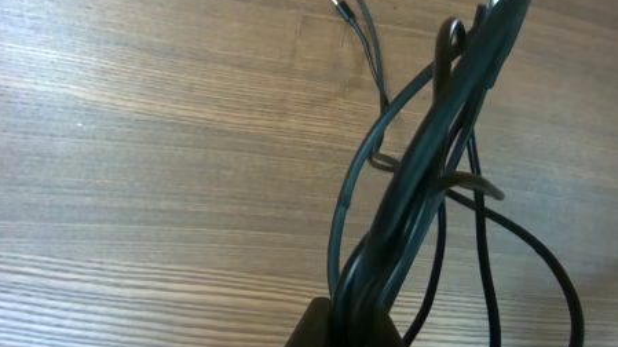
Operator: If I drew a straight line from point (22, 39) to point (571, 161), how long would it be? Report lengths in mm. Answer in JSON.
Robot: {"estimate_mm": 481}
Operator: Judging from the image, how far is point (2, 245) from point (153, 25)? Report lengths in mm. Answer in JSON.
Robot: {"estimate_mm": 205}
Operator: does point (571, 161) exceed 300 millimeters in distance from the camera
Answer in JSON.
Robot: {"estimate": true}
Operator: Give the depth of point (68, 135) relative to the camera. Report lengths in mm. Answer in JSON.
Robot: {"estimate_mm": 357}
